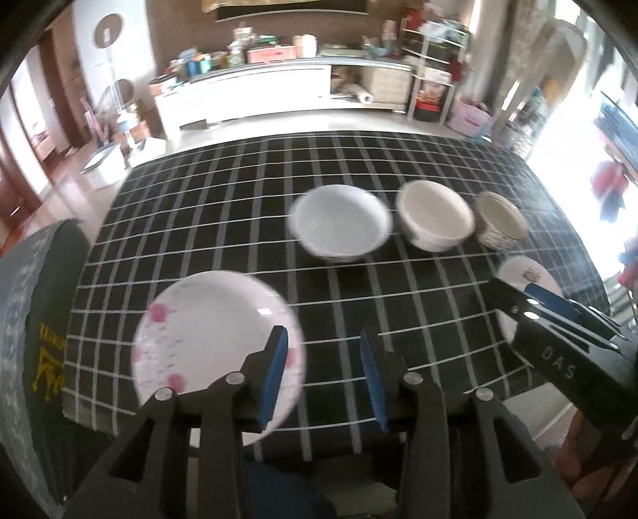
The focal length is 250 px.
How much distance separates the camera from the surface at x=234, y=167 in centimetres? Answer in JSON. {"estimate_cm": 41.7}
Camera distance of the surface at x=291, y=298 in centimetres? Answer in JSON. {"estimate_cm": 28.4}
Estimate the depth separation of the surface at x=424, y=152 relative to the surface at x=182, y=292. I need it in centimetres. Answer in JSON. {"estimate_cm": 22.5}
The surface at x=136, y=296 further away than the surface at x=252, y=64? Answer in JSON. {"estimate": false}
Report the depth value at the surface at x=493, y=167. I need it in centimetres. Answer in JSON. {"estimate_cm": 47.4}
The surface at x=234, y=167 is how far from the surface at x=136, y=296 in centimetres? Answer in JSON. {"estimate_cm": 28.9}
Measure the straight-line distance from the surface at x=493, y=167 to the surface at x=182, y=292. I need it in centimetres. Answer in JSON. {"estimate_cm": 70.0}
